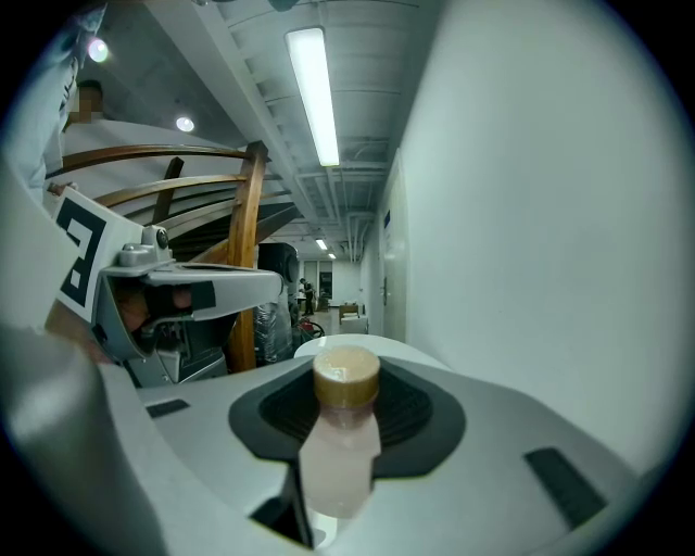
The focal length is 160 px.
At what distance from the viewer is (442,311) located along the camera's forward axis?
532mm

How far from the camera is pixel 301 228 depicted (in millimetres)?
2758

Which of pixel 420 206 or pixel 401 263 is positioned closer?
pixel 420 206

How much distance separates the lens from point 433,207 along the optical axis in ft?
1.86

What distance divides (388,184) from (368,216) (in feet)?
2.75

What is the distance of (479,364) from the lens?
1.049 feet

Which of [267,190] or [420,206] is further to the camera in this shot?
[267,190]

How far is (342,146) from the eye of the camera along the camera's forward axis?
122.6 centimetres

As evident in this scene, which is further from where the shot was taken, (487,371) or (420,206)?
(420,206)

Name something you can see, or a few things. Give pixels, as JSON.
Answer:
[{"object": "small bottle", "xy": [340, 445]}]

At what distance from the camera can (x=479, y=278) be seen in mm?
349

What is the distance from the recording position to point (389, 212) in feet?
4.25

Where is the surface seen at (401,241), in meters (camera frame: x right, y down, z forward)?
(0.338, -0.223, 1.020)

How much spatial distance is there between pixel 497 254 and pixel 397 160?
94.4 cm

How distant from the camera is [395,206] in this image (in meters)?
1.10

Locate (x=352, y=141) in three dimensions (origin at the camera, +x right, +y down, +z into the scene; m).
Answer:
(0.030, -1.154, 1.176)

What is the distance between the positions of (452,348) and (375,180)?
1.55 metres

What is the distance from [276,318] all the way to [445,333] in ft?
4.27
